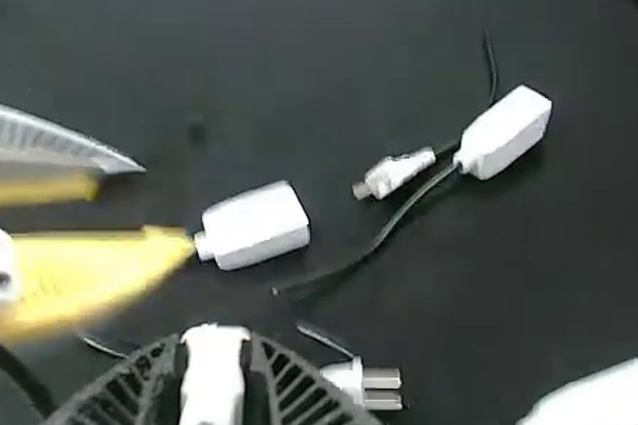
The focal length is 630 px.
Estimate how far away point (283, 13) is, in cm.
42.3
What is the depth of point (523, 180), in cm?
32.9
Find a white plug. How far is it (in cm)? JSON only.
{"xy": [267, 211], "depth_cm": 32.4}
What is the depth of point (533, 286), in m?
0.295
